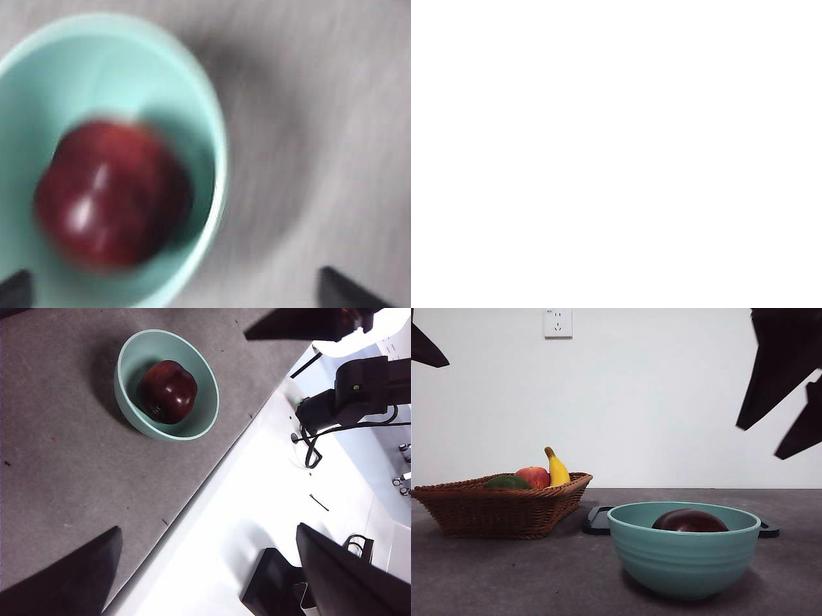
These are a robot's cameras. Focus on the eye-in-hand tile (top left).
<question>How deep is the plum at (112, 194) relative to the fingertips, in the gripper's pointing direction?</question>
<answer>Something like 7.6 centimeters.</answer>
<question>Give the horizontal offset in the image from the fingertips to the plum at (112, 194).</question>
<answer>Around 2.4 centimeters to the left.</answer>
